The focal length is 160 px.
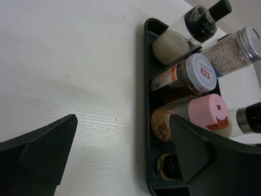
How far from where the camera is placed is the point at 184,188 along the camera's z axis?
27.3 centimetres

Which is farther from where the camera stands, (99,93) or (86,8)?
(86,8)

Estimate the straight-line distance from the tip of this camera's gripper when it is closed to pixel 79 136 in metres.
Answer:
0.09

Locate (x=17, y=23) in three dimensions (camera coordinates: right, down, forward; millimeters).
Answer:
(-143, -99, 203)

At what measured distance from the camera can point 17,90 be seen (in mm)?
182

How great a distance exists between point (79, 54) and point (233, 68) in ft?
0.81

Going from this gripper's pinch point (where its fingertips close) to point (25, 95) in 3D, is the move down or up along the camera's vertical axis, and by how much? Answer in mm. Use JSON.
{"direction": "up", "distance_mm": 22}

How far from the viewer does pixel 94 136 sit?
0.22 meters

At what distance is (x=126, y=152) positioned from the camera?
0.24m

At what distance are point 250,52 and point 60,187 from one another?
0.31m

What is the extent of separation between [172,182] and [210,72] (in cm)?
19.1

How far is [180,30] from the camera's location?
274 millimetres

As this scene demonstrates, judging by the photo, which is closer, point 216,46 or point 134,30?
point 216,46

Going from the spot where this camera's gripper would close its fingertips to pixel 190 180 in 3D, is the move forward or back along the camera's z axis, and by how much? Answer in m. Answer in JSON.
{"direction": "back", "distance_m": 0.048}

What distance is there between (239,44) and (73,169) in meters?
0.29

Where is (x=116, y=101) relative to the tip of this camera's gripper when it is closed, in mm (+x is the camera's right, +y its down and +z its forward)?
(-13, -15, 102)

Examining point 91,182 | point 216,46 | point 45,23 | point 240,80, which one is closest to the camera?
point 91,182

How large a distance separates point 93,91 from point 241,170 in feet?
0.67

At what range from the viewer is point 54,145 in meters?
0.11

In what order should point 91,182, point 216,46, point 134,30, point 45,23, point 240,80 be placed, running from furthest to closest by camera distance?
point 240,80 > point 134,30 > point 216,46 > point 45,23 > point 91,182

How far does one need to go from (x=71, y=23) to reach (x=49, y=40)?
0.165 ft

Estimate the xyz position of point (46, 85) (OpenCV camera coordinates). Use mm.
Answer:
(-103, -18, 201)

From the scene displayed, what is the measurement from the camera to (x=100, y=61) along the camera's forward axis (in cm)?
25.7

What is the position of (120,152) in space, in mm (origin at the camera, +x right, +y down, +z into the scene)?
(-10, 76, 231)

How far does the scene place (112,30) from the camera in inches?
11.45

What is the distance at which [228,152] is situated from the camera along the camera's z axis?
6.1 cm
